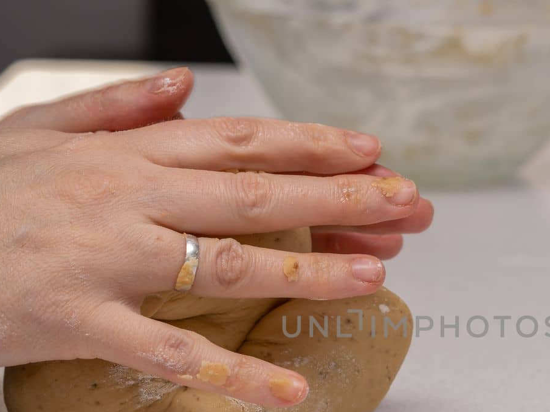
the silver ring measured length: 2 cm
